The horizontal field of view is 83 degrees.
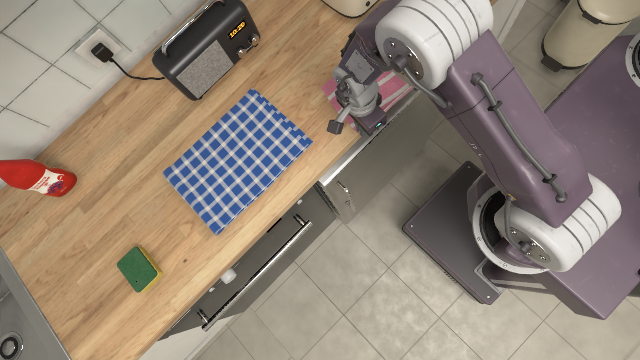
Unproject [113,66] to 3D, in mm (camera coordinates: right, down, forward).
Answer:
(-566, -311, 991)

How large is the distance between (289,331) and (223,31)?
1.337 meters

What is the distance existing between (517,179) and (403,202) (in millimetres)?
1363

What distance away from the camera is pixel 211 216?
2.905 ft

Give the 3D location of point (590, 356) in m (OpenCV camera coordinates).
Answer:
(1.105, 0.721, 1.477)

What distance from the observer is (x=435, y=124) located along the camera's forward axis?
1.805m

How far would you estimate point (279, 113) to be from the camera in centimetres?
93.3

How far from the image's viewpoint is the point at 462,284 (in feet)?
4.740

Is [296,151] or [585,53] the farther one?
[585,53]

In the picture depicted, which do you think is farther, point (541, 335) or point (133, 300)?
point (541, 335)

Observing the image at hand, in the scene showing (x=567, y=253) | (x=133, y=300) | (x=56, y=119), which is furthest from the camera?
(x=56, y=119)

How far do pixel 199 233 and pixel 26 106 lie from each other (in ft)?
1.747

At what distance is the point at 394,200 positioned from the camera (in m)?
1.746

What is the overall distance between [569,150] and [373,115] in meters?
0.386

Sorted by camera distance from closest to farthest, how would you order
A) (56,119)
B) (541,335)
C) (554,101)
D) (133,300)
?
(554,101)
(133,300)
(56,119)
(541,335)

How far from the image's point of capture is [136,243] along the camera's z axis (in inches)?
35.81

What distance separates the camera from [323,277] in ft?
5.608

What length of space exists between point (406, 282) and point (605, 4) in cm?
138.9

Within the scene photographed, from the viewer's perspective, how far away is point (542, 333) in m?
1.522

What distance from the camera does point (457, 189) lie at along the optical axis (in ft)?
4.846

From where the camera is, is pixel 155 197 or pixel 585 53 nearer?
pixel 155 197

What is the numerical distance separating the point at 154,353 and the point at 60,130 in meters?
0.706

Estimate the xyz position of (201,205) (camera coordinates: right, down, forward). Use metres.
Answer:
(-0.294, 0.063, 0.896)
